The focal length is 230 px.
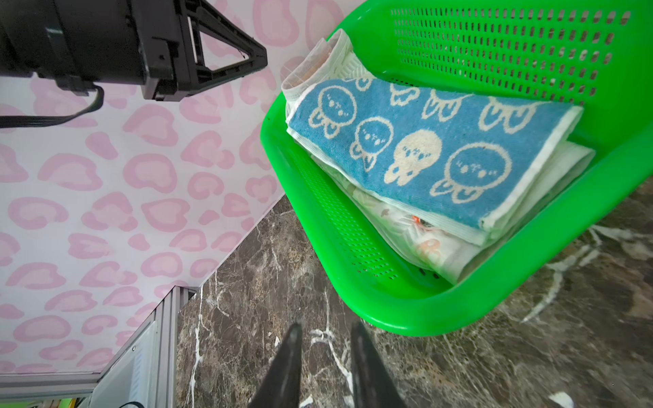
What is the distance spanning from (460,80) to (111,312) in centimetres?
72.8

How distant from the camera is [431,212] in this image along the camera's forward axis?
201mm

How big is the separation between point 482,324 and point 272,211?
13.06 inches

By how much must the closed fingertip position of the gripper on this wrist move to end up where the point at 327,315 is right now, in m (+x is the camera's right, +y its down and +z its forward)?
(0.004, 0.071, 0.172)

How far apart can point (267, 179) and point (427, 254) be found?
1.157ft

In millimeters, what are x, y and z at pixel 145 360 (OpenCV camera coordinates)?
(-352, 286, 446)

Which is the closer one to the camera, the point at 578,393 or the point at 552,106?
the point at 578,393

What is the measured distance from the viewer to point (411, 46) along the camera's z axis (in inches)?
12.61

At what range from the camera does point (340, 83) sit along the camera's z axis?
0.987ft

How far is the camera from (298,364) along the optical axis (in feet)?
0.26

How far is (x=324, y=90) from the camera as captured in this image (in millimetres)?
297

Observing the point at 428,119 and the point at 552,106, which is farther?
the point at 428,119

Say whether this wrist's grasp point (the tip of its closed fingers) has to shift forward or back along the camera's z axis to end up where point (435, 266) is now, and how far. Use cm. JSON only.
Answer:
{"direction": "forward", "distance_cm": 9.5}

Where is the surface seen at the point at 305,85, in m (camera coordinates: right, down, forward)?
(-0.025, -0.142, 0.292)

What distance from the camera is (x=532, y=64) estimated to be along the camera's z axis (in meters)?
0.20

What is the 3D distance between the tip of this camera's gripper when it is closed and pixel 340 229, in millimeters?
138

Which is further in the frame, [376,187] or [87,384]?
[87,384]

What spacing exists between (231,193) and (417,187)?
0.36 metres

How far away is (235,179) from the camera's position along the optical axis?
43.9cm

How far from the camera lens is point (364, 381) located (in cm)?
6.5

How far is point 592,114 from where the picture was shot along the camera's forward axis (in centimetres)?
18.3

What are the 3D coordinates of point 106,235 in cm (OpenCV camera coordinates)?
(-37.6, 5.1, 39.2)

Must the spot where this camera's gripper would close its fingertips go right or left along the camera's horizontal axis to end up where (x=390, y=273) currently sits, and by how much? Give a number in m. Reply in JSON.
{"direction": "right", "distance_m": 0.063}

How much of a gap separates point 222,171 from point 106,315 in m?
0.38

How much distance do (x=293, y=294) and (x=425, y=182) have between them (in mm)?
213

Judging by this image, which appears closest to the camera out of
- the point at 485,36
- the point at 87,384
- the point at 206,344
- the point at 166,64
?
the point at 166,64

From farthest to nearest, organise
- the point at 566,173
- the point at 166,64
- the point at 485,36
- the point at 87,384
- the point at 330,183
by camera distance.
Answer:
the point at 87,384
the point at 330,183
the point at 485,36
the point at 566,173
the point at 166,64
